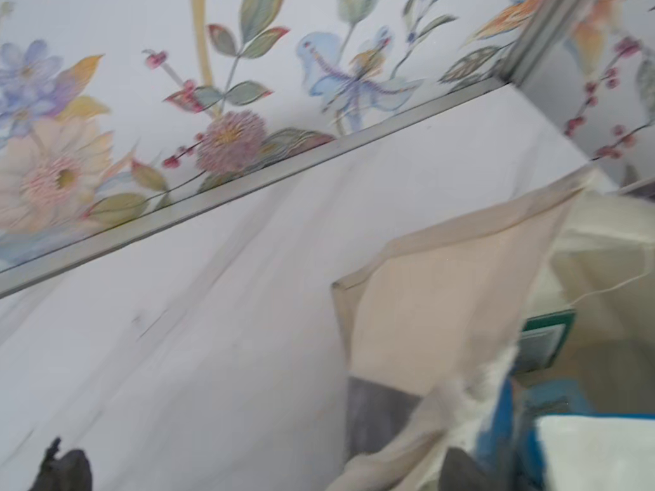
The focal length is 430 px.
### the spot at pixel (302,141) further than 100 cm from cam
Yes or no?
No

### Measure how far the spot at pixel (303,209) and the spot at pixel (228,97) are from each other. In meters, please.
0.141 m

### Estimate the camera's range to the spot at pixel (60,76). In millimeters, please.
297 mm

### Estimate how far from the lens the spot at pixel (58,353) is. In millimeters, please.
360 mm

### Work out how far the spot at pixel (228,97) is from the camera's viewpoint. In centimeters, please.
42.2 cm

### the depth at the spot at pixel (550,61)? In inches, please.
26.3 in

